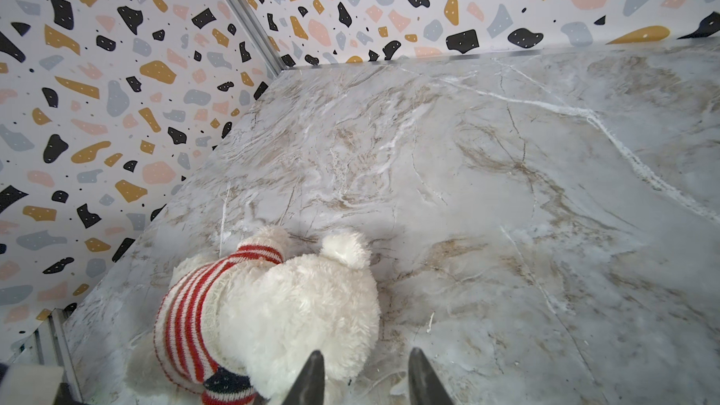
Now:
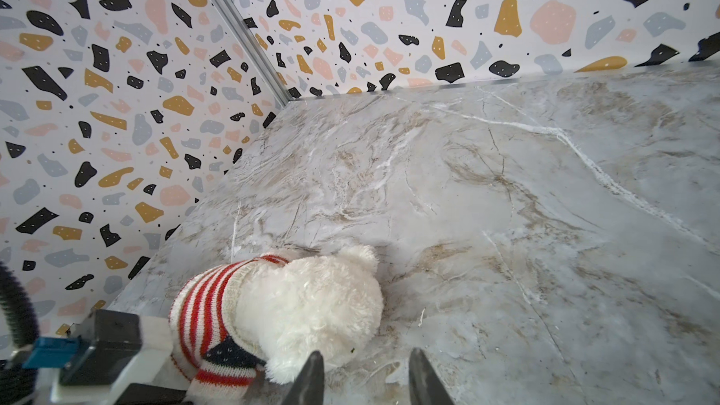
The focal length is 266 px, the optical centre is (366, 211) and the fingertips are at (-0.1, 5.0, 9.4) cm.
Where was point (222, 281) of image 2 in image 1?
[207, 281]
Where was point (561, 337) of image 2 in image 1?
[591, 355]
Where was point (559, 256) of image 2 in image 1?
[590, 260]
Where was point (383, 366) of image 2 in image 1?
[387, 375]
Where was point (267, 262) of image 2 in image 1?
[255, 261]
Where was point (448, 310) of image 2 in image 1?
[461, 316]
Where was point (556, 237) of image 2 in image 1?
[586, 237]
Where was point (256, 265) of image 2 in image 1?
[243, 265]
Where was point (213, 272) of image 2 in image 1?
[196, 268]
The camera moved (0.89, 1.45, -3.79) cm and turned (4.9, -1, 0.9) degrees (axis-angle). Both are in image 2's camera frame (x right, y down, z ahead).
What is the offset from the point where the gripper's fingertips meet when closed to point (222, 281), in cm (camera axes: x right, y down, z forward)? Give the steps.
In image 1: (207, 281)
Lens distortion: small
Without the rotation = (207, 281) rotated by (-4.9, 1, -0.9) degrees = (210, 308)
Parallax in y = 308 − 281 = 27 px
Pixels from centre = 308 − 211 = 97 px
Depth = (focal length × move down − pixels from centre × move ahead) / parallax = (266 × 1.45 − 97 × (-3.79)) / 27 = (385.7 − (-367.63)) / 27 = 753.33 / 27 = 27.9 cm
Right of the camera ≈ -15.0 cm
Down from the camera ≈ 6.9 cm
From the fingertips = (right, down, depth) − fingertips = (-15.0, 6.9, 27.9) − (-0.1, 5.0, 9.4) = (-14.9, 1.9, 18.5) cm
Would closing now pinch that exact spot? no
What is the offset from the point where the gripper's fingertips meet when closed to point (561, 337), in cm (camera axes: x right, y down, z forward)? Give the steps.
In image 1: (591, 355)
Lens distortion: small
Without the rotation = (591, 355) rotated by (-4.9, 1, -0.9) degrees = (614, 385)
Parallax in x = 614 − 561 = 53 px
Pixels from centre = 614 − 366 = 248 px
Depth = (focal length × move right − pixels from centre × move ahead) / parallax = (266 × 0.89 − 248 × (-3.79)) / 53 = (236.74 − (-939.92)) / 53 = 1176.66 / 53 = 22.2 cm
Right of the camera ≈ 16.3 cm
Down from the camera ≈ 10.0 cm
From the fingertips = (right, down, depth) − fingertips = (16.3, 10.0, 22.2) − (-0.1, 5.0, 9.4) = (16.4, 5.0, 12.8) cm
Would closing now pinch that exact spot? no
